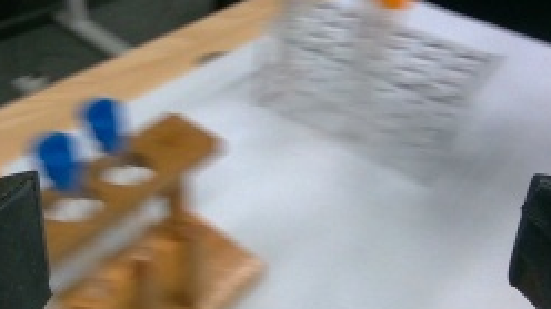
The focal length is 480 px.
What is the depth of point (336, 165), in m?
0.357
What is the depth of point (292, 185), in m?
0.339
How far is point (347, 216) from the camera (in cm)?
31.9
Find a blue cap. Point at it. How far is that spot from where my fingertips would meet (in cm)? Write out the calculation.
Where the fingertips would meet: at (274, 206), depth ~ 11.4 cm
Blue cap: at (58, 154), depth ~ 17.3 cm
Ahead = object depth - fingertip depth = 17.3 - 11.4 = 5.9 cm
Right of the fingertips ~ -7.2 cm
Down from the fingertips ~ -1.5 cm
Distance = sqrt(ahead**2 + right**2 + down**2) = sqrt(5.9**2 + (-7.2)**2 + (-1.5)**2) = 9.4 cm
